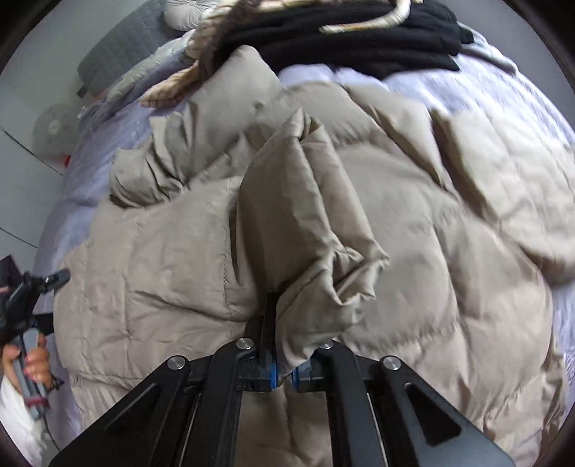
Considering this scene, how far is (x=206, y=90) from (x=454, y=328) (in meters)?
0.24

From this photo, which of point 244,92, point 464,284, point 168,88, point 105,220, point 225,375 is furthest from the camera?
point 168,88

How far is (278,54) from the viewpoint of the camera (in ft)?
0.69

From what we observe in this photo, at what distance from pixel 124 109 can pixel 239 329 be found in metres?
1.00

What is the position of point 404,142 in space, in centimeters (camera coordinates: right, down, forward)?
(7.8, -6.5, 11.6)

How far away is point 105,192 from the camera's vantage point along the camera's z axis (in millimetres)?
325

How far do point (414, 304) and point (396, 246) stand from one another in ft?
0.10

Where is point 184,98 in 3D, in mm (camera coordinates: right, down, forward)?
(-193, -290, 340)

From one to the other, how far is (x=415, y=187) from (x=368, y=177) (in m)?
0.03

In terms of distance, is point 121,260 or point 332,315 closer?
point 332,315

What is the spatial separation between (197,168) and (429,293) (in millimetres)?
188

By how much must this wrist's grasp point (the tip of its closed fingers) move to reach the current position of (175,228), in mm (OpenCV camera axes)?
(-73, -48, 8)

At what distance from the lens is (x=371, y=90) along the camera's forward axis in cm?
14.0

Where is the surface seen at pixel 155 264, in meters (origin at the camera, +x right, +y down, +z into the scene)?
(-0.082, 0.013, 0.128)

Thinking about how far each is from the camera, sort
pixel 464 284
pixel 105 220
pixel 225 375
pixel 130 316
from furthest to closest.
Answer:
pixel 105 220 > pixel 130 316 > pixel 464 284 > pixel 225 375

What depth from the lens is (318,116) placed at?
13.4 cm

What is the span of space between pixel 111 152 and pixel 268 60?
0.47m

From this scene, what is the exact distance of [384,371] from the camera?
0.06 meters

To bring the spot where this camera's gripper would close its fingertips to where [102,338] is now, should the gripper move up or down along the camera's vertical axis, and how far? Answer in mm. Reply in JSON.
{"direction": "down", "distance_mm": 34}

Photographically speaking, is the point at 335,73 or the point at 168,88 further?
the point at 168,88

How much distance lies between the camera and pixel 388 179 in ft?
0.38

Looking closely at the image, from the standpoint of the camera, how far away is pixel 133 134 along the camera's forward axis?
381 millimetres

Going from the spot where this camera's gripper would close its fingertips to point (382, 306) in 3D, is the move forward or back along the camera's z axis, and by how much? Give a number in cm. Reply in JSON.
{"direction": "back", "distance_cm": 3.2}

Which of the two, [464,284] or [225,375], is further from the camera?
[464,284]

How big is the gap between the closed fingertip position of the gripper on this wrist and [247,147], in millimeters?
120

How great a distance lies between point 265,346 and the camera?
0.252ft

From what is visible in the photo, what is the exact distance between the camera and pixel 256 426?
9.2 cm
